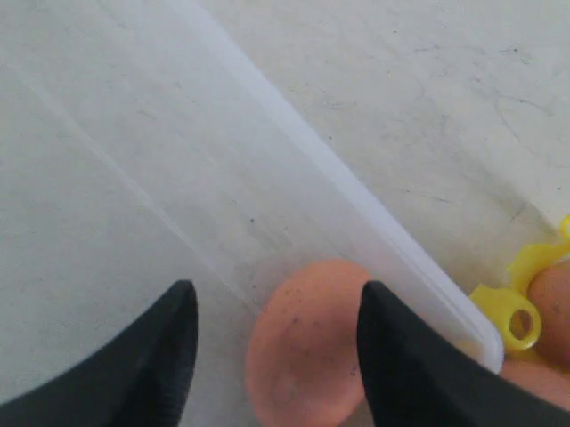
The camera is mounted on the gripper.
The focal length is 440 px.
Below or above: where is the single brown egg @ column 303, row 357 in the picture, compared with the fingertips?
Below
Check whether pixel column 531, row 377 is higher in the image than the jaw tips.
No
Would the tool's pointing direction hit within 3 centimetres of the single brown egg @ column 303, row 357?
Yes
